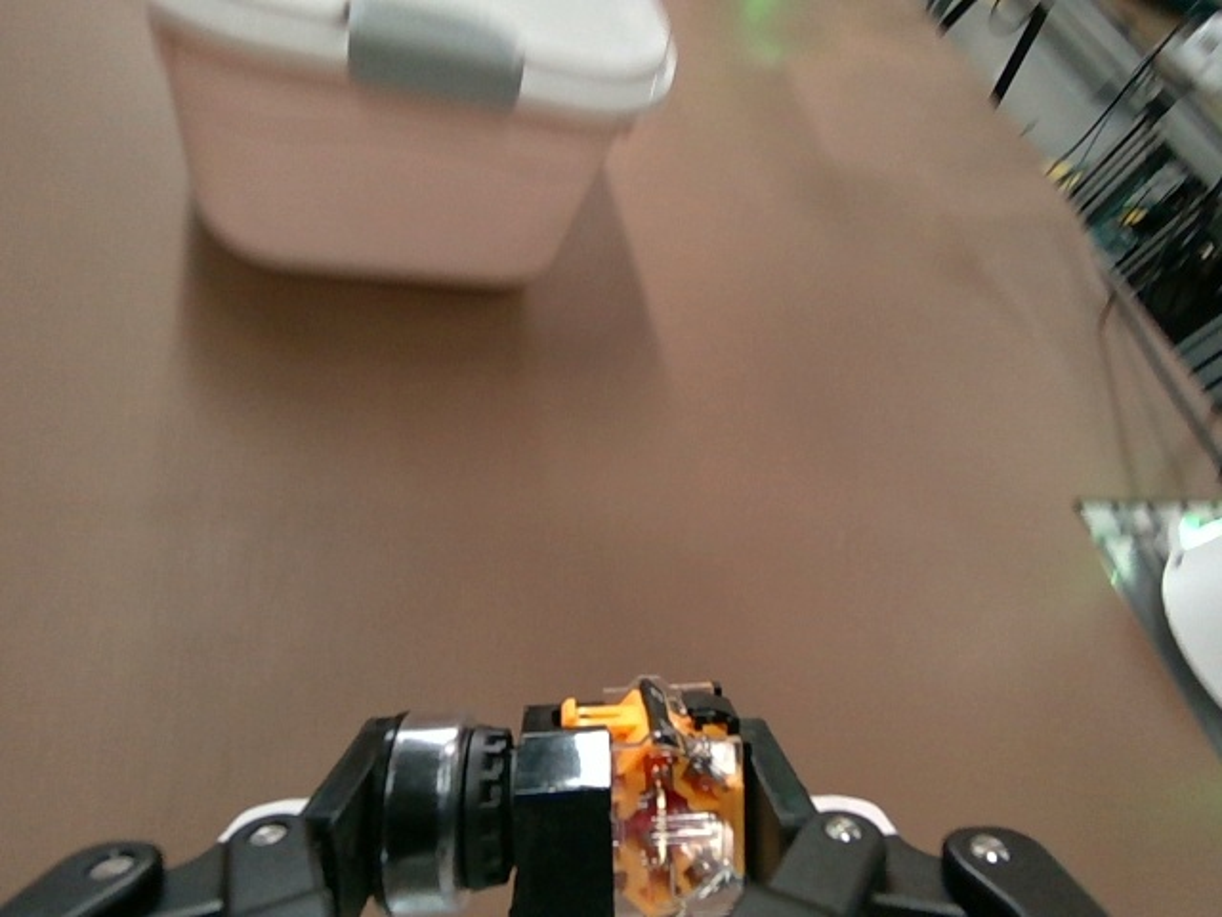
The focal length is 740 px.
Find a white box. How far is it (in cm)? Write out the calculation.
Pixel: (371, 138)
Opposite edges: (184, 143), (611, 143)
Apparent span = 611 - 184 = 427 px
True span: about 19.0 cm
Depth = focal length * true span / apparent span = 740 * 19.0 / 427 = 32.9 cm
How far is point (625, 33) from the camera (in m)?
0.335
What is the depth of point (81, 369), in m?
0.326
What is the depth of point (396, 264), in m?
0.393
